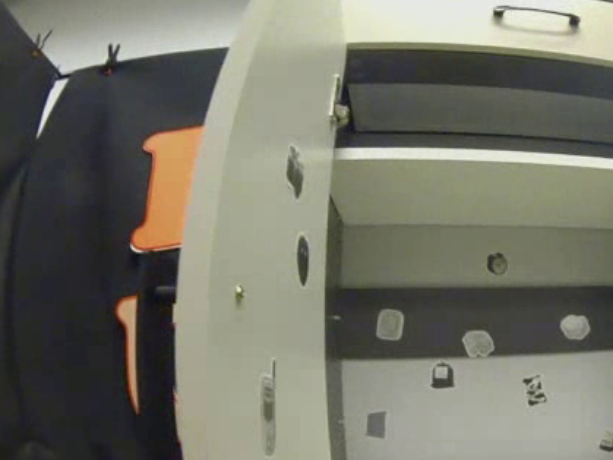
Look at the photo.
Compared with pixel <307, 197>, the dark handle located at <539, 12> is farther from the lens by 110 mm.
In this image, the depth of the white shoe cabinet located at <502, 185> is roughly 526 mm.
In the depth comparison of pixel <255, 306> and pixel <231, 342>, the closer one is pixel <231, 342>.
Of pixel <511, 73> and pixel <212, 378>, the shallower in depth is pixel <212, 378>.
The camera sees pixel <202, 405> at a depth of 181 mm.
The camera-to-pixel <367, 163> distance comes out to 508 mm.
